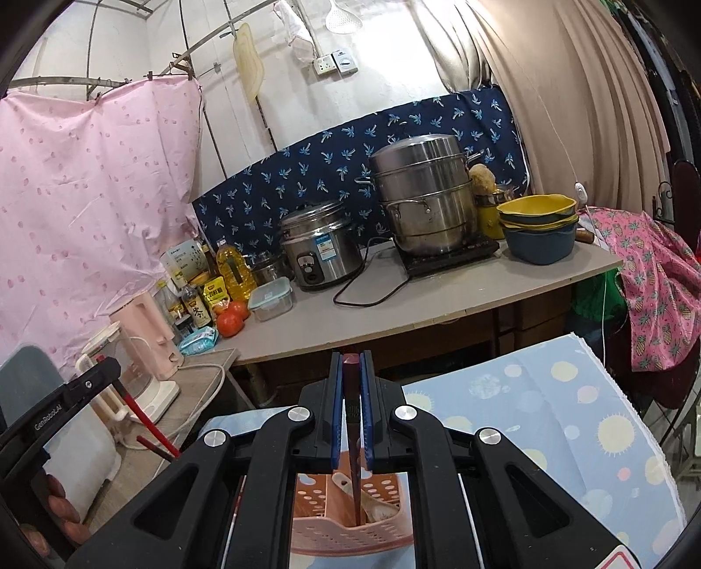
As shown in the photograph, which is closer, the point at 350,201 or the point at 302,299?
the point at 302,299

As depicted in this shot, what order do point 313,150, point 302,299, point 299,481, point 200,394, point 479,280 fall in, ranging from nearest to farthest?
1. point 299,481
2. point 200,394
3. point 479,280
4. point 302,299
5. point 313,150

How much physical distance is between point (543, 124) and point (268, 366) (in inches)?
51.12

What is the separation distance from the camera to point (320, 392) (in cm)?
8.8

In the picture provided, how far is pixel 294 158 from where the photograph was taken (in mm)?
974

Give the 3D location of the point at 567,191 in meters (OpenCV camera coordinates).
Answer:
(0.839, -0.402, 0.754)

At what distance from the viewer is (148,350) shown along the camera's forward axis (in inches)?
21.77

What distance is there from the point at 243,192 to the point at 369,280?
2.273 ft

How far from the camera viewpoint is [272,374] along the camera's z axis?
0.811 metres

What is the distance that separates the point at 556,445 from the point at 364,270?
0.792 meters

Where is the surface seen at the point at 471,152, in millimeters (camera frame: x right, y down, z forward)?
(459, -545, 873)

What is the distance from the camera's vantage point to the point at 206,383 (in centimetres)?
53.9

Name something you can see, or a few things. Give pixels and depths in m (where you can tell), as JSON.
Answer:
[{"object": "pale wooden spoon", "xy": [373, 500], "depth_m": 0.210}, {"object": "dotted blue tabletop cover", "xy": [570, 420], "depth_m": 0.244}, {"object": "dark brown chopstick", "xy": [352, 437]}]

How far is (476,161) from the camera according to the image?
0.866 metres

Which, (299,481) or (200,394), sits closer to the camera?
(299,481)

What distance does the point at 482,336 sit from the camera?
2.302 ft

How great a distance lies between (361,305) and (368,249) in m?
0.479

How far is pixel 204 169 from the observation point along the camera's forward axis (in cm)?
110.7
